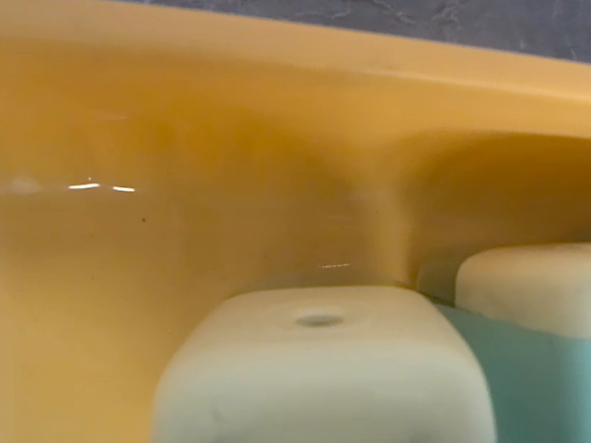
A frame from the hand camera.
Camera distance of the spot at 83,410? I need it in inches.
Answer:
5.7 inches.
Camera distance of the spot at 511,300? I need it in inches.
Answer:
4.3 inches.
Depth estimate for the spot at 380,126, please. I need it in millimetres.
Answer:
112 millimetres.
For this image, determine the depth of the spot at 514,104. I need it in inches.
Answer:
4.0 inches.
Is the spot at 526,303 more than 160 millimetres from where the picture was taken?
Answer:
No.
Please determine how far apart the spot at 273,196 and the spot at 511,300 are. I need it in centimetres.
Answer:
7.5 centimetres.
